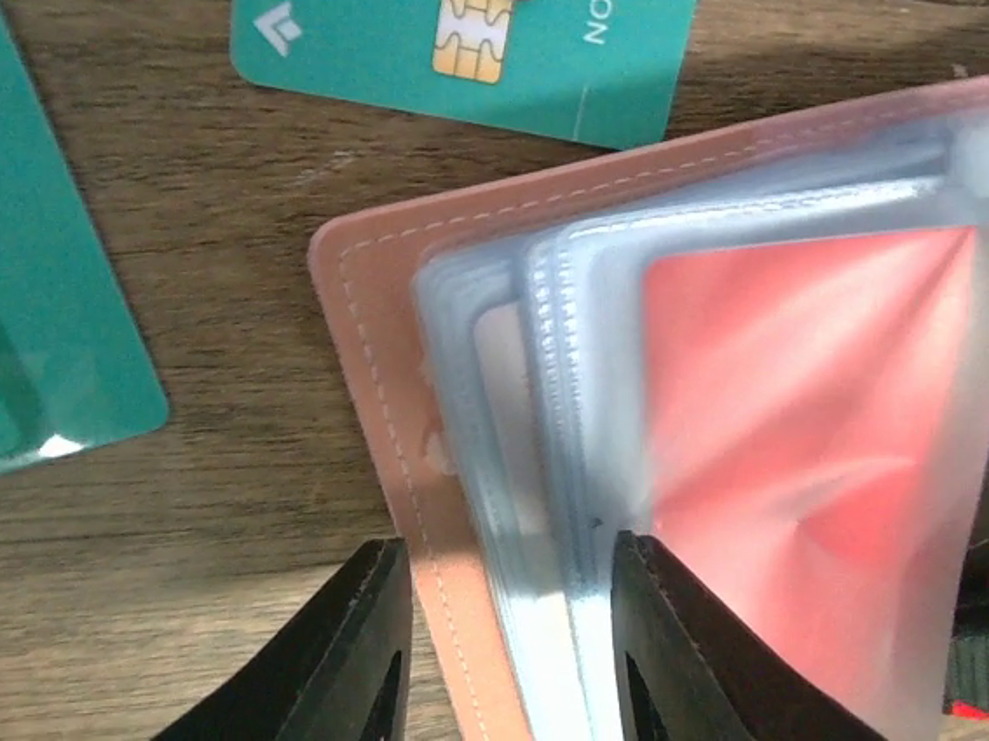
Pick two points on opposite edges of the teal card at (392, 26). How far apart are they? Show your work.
Real span ≈ 5.5 cm
Edge pixels: (232, 26), (688, 26)
Apparent span = 688 - 232 = 456 px
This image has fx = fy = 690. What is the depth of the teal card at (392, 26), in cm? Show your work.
Depth = focal length * real span / apparent span = 690 * 5.5 / 456 = 8.3 cm
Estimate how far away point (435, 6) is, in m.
0.079
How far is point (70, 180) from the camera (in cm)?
7.6
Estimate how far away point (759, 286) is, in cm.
8.5
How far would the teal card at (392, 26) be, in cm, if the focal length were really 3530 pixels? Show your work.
Depth = focal length * real span / apparent span = 3530 * 5.5 / 456 = 42.6 cm
